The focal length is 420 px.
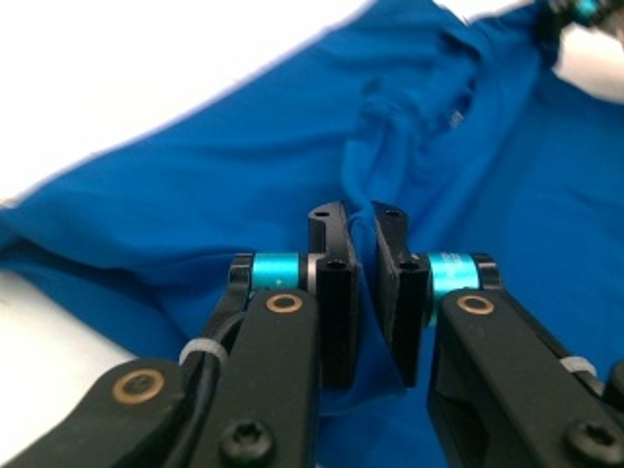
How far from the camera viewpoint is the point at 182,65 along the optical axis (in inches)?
9.62

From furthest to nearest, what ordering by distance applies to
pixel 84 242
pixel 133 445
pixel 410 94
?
1. pixel 410 94
2. pixel 84 242
3. pixel 133 445

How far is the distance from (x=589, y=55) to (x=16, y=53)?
1.468ft

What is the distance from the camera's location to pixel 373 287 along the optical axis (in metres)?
0.098

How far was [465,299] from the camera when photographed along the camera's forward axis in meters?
0.075

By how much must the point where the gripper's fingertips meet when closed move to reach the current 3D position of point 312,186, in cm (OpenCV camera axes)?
(-1.0, -2.9, 7.6)

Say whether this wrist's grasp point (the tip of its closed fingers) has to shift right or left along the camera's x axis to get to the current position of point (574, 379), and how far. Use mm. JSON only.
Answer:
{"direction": "right", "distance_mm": 24}

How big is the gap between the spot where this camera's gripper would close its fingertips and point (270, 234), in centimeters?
6.2

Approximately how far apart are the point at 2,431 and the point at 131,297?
0.047 m

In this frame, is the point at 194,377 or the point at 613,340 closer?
the point at 194,377

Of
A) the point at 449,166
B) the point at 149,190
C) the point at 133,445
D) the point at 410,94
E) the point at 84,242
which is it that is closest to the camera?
the point at 133,445

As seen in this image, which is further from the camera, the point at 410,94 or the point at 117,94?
the point at 410,94

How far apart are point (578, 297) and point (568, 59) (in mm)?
277

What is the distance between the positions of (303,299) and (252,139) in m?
0.138

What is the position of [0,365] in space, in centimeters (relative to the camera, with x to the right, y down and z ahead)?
(-9.1, 3.9, 12.4)

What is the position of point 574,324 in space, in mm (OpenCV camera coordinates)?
(111, 38, 177)

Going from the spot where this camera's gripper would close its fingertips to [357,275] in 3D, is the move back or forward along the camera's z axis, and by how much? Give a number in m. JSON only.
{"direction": "back", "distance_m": 0.025}

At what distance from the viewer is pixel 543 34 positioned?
28.3cm

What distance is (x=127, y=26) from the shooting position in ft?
0.857

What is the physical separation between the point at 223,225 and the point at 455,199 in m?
0.108

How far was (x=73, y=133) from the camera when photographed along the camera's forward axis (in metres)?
0.192

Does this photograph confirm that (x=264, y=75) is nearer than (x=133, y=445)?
No

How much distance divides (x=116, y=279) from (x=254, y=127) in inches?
4.01

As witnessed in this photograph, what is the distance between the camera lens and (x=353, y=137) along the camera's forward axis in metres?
0.214

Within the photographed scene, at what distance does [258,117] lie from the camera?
8.32 inches

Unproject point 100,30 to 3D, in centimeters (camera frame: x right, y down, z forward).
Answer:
(-12.6, -12.1, 25.2)

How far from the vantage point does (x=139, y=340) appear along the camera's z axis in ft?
0.401
